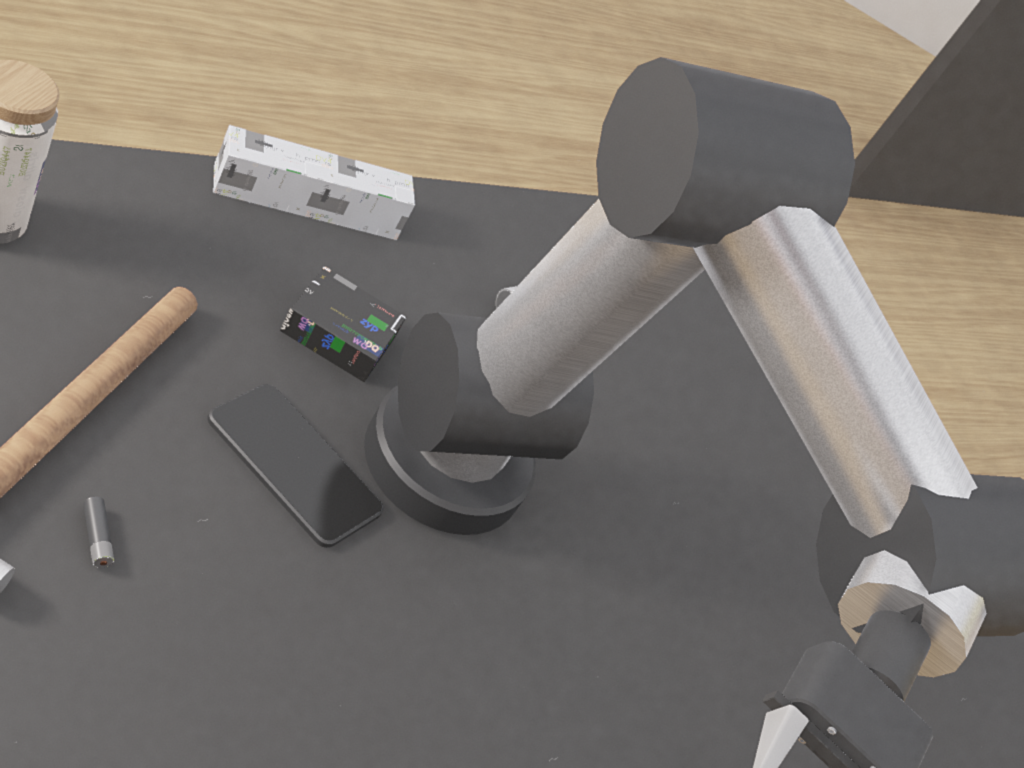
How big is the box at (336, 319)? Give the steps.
Physical size ≈ 8.3 cm
Endpoints: (300, 297), (385, 349)
Size in pixels = √((385 - 300)² + (349 - 297)²) = 100 px
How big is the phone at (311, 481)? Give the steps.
Physical size ≈ 14.5 cm
Endpoints: (235, 397), (356, 531)
Size in pixels = √((356 - 235)² + (531 - 397)²) = 181 px
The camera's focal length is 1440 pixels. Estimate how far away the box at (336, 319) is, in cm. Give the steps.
Distance from the camera = focal length × physical size / size in pixels = 1440 × 8.3 / 100 = 119.5 cm
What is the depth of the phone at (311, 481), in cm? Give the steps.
Distance from the camera = focal length × physical size / size in pixels = 1440 × 14.5 / 181 = 115.4 cm
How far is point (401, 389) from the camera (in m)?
1.129
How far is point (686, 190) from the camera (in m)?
0.815
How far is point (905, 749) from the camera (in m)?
0.835
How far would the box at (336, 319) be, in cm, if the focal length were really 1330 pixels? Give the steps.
Distance from the camera = focal length × physical size / size in pixels = 1330 × 8.3 / 100 = 110.4 cm
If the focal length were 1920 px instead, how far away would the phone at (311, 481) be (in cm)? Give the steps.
Distance from the camera = focal length × physical size / size in pixels = 1920 × 14.5 / 181 = 153.8 cm
